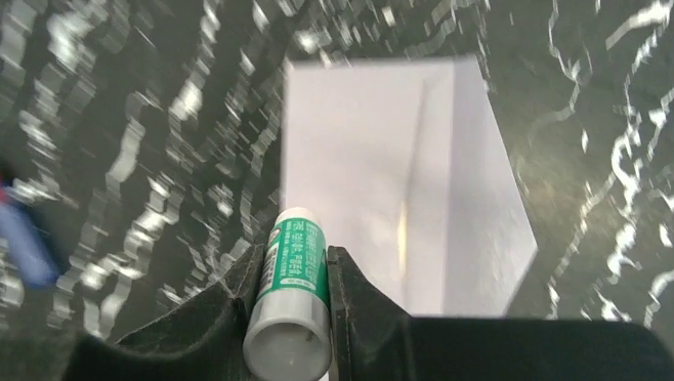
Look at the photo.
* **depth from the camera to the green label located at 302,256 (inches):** 4.9
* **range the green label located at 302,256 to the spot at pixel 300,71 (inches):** 8.2
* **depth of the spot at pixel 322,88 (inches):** 12.0
